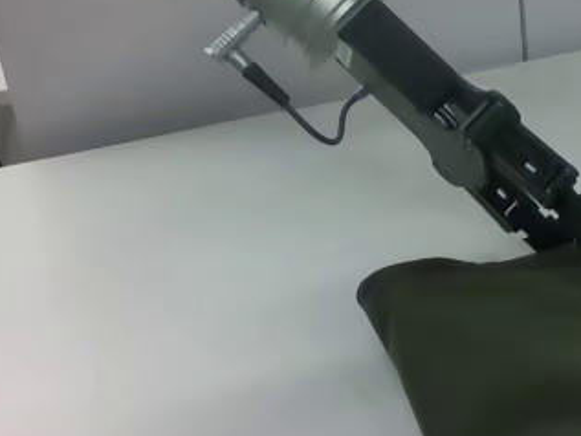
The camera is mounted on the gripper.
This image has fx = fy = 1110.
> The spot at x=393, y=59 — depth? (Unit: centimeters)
I'd say 50.9 cm.
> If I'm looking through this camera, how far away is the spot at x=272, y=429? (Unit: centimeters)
The spot at x=272, y=429 sits about 47.2 cm away.
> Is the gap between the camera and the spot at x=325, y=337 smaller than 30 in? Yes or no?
yes
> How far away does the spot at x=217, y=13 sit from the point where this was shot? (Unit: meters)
It's 0.834 m away.
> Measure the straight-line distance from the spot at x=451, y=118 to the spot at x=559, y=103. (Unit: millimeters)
Somewhere around 280 mm.
